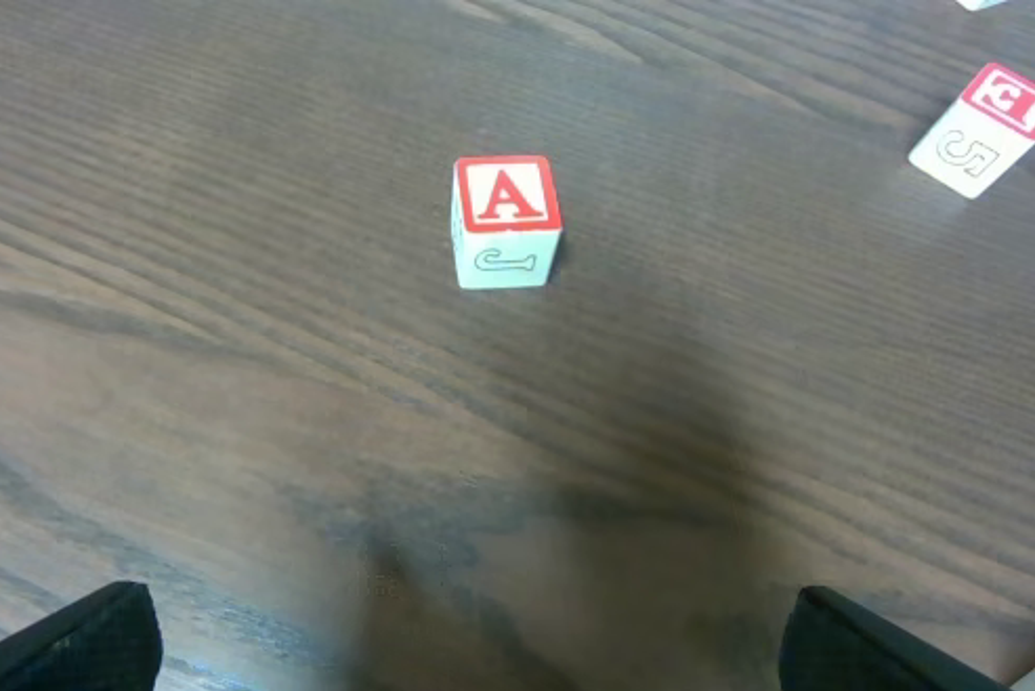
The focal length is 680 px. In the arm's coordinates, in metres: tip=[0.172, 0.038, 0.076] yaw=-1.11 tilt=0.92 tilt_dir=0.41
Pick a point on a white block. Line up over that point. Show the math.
White block: at (504, 198)
Where the gripper would land: (437, 664)
Error right in the image ≈ 0.016 m
Error up in the image ≈ 0.128 m
Image right, in the arm's axes = (cos(yaw), sin(yaw)) = (cos(-1.11), sin(-1.11)) = (0.445, -0.896)
Image up, in the arm's axes = (-sin(yaw), cos(yaw)) = (0.896, 0.445)
Move = error right × image right + error up × image up = 0.016 × (0.445, -0.896) + 0.128 × (0.896, 0.445) = (0.122, 0.043) m
Goal = tip + move = (0.172, 0.038) + (0.122, 0.043) = (0.294, 0.081) m
Distance to move = √(0.122² + 0.043²) = 0.129 m
Lined up before moving (within 0.02 m)? 0.129 ≥ 0.02, so no
